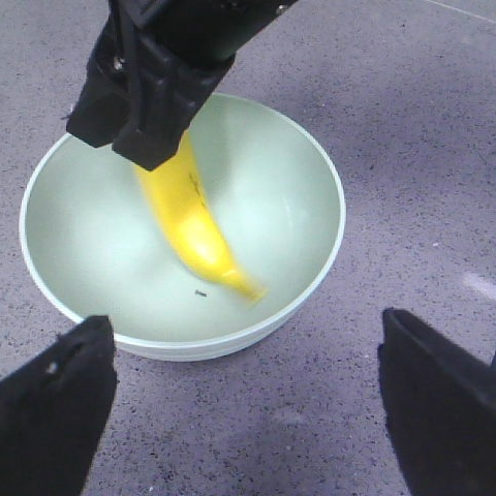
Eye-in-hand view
Which way is the banana at pixel column 174, row 190 from the fingertips, left or right, and how far?
left by 43 millimetres

From the tips of the fingers, how far forward along the approach axis is the banana at pixel column 174, row 190?
about 219 millimetres

